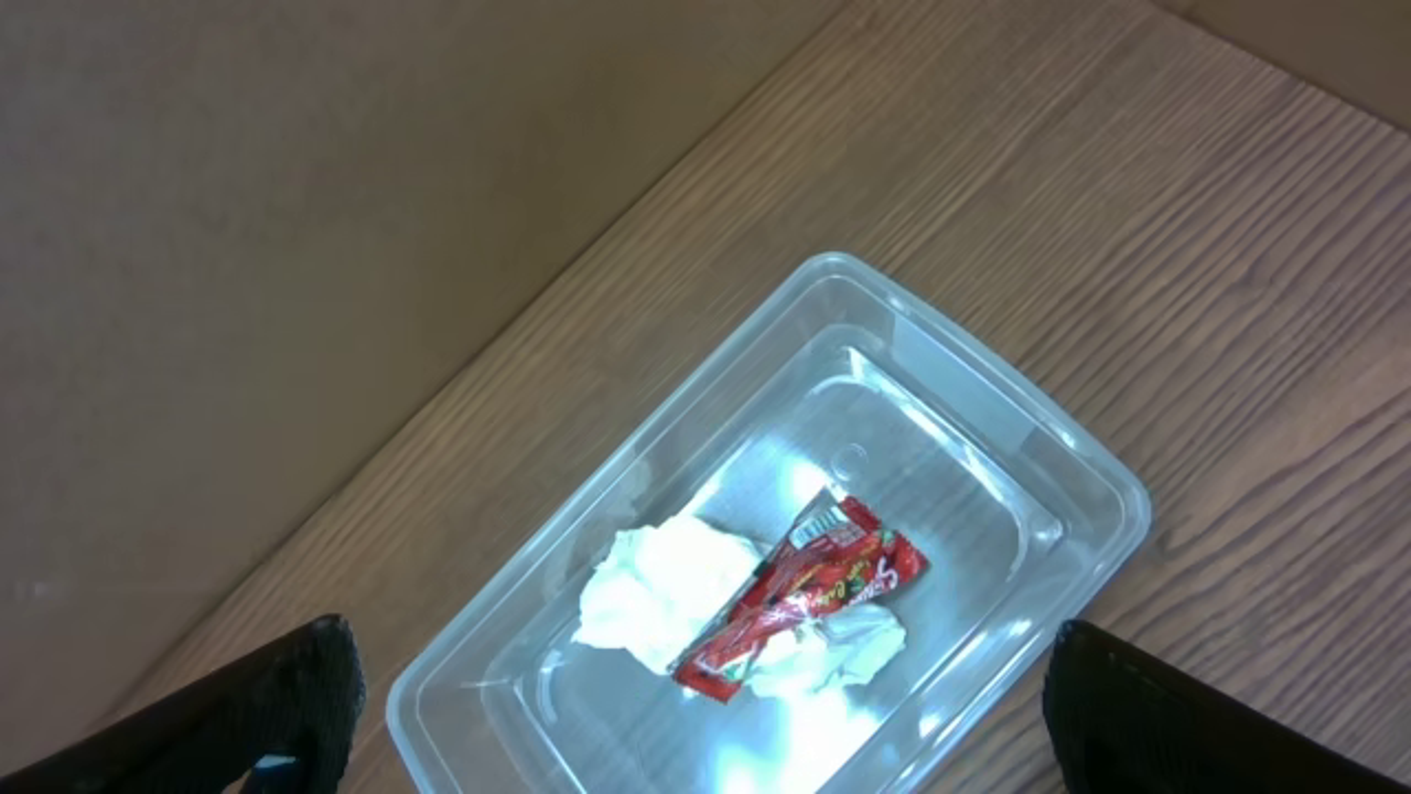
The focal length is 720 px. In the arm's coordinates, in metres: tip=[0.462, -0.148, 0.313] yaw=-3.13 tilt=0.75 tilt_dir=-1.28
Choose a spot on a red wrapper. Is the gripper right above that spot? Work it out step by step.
Red wrapper: pixel (841, 561)
Spot straight below the gripper: (846, 617)
Gap right in the image ≈ -0.002 m
Gap up in the image ≈ 0.027 m
Image right, in the arm's axes = (cos(yaw), sin(yaw)) = (cos(-3.13), sin(-3.13)) = (-1.000, -0.012)
Image up, in the arm's axes = (-sin(yaw), cos(yaw)) = (0.012, -1.000)
Move = gap right × image right + gap up × image up = -0.002 × (-1.000, -0.012) + 0.027 × (0.012, -1.000) = (0.002, -0.027) m
Target = tip + move = (0.462, -0.148) + (0.002, -0.027) = (0.464, -0.175) m
Length of the move = √(0.002² + (-0.027)²) = 0.027 m
Lined up (within 0.02 m)? 0.027 ≥ 0.02, so no
